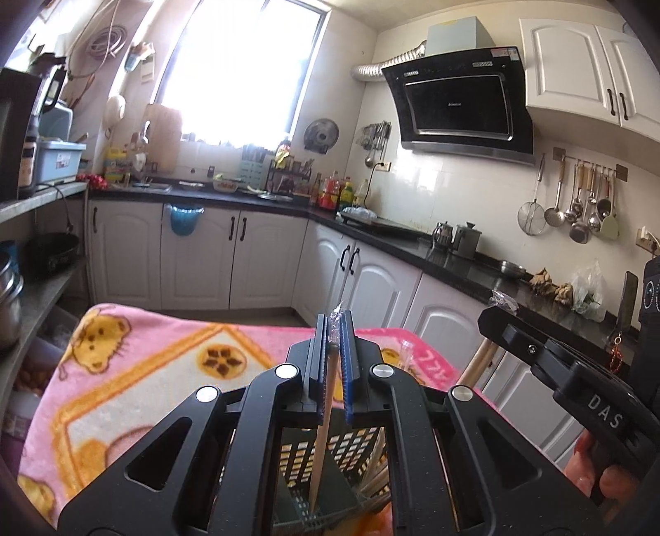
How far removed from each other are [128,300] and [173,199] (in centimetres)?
60.3

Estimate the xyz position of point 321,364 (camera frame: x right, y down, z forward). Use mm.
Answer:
(-3, 35, 83)

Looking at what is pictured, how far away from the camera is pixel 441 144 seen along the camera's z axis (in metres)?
1.25

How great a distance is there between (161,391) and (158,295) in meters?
1.08

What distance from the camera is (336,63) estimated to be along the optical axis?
5.559ft

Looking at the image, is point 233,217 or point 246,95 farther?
point 246,95

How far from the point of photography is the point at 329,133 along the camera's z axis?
1855mm

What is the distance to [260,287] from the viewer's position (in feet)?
4.79

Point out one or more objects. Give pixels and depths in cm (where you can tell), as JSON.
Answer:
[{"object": "dark slotted holder", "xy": [359, 454], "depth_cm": 21.8}, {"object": "pink blanket", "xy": [136, 371], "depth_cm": 28.9}, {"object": "wooden chopstick", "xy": [324, 429]}]

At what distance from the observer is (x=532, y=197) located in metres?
0.90

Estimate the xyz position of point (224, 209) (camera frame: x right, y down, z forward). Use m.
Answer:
(-0.527, -0.270, 1.184)

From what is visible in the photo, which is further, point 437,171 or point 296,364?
point 437,171

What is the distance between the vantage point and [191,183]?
4.708ft

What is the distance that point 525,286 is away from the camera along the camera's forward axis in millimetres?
799

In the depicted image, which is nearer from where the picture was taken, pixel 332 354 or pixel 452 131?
pixel 332 354

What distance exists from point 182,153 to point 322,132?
107.3cm

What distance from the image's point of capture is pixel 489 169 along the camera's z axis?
108.8 centimetres

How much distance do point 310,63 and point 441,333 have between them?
7.059ft
